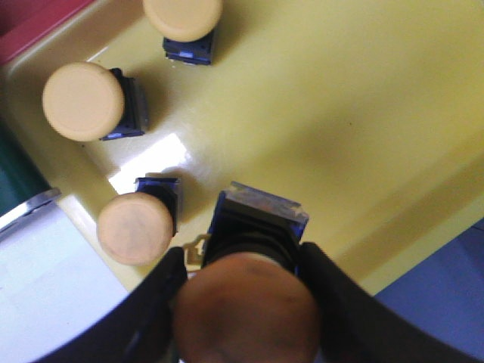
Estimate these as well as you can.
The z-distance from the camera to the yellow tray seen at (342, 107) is 0.264 m.
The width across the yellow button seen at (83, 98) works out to 0.038 m.
